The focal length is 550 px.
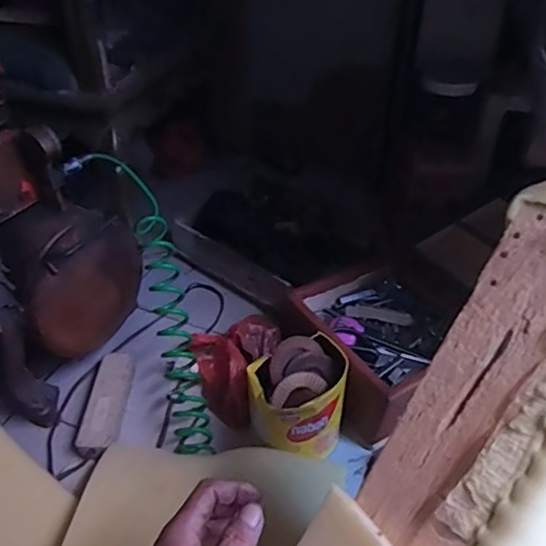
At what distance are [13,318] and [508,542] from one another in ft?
2.265

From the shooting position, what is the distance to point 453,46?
3.676 feet

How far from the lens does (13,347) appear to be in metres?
0.798

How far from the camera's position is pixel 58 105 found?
108.3 cm

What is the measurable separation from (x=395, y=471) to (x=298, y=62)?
128.0cm

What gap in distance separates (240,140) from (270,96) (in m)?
0.140

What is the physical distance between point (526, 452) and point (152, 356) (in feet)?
2.656

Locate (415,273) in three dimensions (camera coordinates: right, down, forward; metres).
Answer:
(0.281, 0.002, 1.109)

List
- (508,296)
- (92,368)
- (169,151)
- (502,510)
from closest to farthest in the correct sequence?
1. (502,510)
2. (508,296)
3. (92,368)
4. (169,151)

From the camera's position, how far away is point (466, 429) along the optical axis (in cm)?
38.2

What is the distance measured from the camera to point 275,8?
54.18 inches

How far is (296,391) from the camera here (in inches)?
33.59

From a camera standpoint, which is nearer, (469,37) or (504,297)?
(504,297)

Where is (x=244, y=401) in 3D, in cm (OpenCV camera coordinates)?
(-4.6, 20.8, 88.8)

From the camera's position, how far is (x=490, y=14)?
1.076 m

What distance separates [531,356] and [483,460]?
0.077m

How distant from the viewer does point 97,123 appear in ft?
3.566

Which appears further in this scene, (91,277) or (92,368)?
(92,368)

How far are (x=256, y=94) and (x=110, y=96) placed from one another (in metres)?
0.509

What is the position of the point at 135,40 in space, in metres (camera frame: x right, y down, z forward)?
(-0.283, -0.476, 1.140)

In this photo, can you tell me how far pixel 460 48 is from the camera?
3.665ft

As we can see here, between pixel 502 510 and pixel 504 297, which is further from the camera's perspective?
pixel 504 297

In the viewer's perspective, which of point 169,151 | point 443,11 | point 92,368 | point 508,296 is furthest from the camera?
point 169,151
